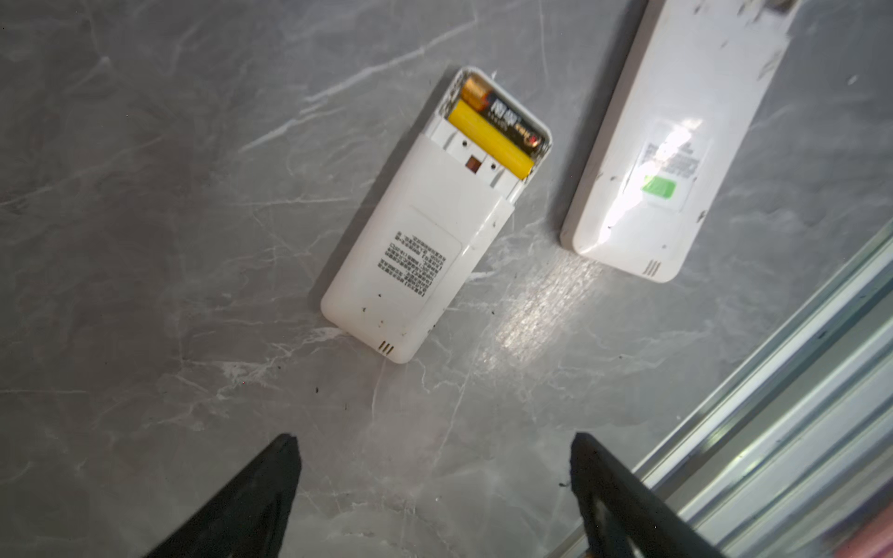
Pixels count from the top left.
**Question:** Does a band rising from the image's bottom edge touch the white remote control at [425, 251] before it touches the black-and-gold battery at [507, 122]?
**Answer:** Yes

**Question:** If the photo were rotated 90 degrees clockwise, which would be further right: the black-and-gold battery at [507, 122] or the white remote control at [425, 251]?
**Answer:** The black-and-gold battery

